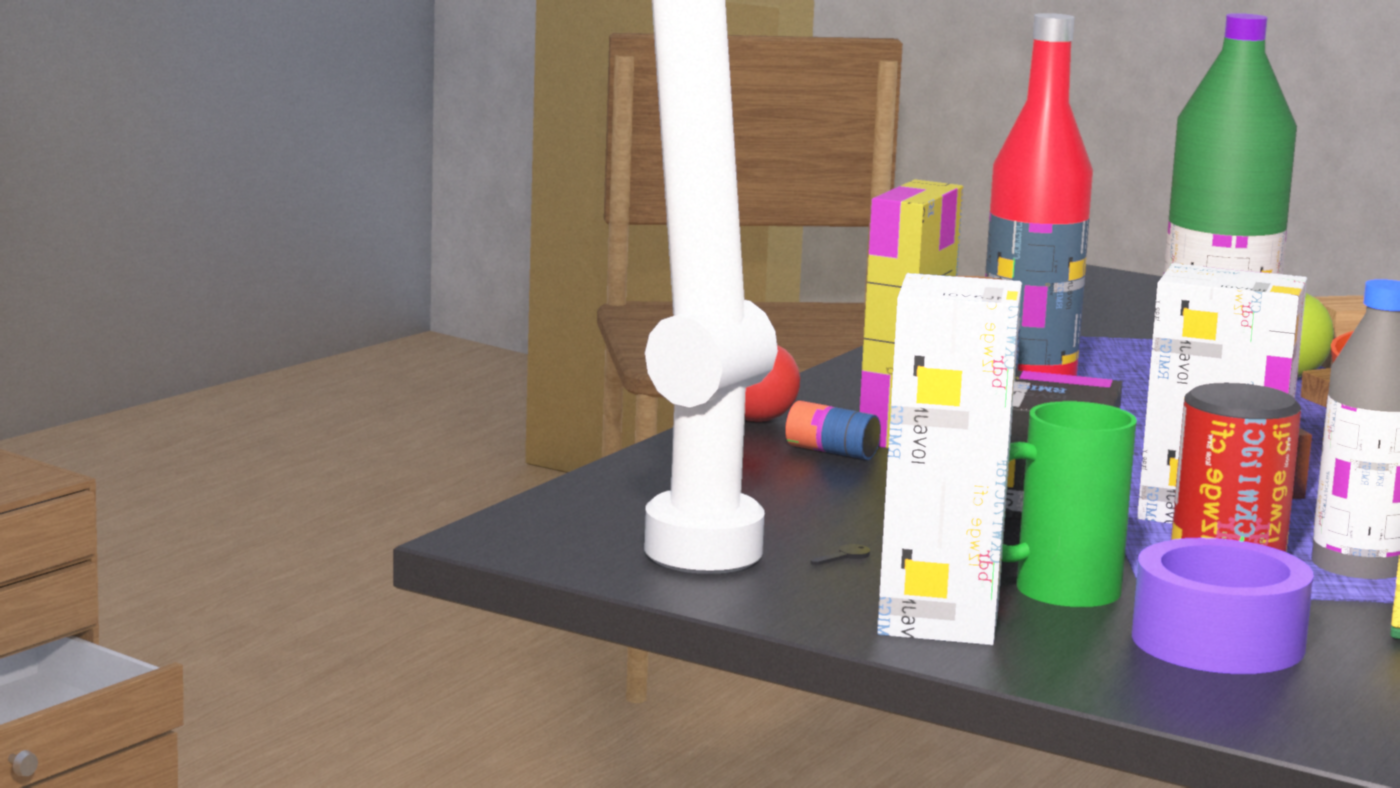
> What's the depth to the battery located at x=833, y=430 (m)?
around 1.95 metres
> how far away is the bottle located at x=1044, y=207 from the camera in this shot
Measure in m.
around 2.03 metres
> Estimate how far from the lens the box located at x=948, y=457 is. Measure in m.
around 1.57 metres
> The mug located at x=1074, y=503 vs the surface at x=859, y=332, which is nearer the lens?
the mug located at x=1074, y=503
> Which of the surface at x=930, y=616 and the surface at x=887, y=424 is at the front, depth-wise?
the surface at x=930, y=616
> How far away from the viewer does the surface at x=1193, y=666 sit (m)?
around 1.58 metres
